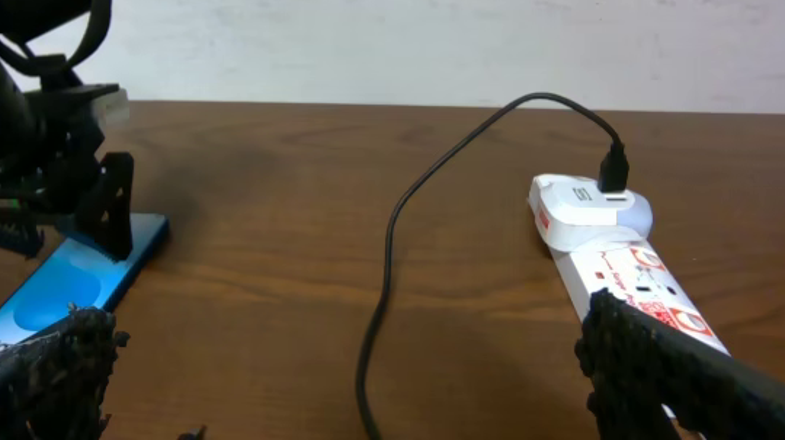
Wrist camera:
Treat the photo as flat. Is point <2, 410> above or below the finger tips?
Below
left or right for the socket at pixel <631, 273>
Right
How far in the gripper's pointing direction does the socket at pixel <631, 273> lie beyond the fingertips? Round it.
About 0.18 m
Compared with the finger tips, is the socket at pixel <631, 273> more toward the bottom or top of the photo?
Top
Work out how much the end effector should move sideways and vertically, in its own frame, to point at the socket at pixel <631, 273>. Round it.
Right: 0.19 m, then down: 0.11 m
